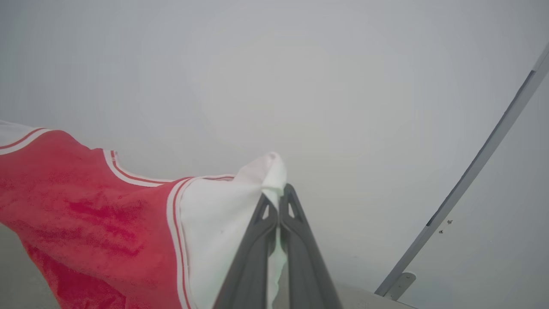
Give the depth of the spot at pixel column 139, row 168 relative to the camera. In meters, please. I'd estimate 0.654 m.
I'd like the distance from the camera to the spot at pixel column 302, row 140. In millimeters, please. I'd say 487 mm.
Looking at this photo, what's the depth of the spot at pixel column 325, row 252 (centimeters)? Around 61.0 cm.
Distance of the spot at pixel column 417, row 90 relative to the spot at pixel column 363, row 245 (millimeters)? Looks like 407 mm.
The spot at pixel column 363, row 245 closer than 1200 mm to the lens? Yes
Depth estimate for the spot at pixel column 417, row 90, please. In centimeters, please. Roughly 38.5 cm from the viewpoint.
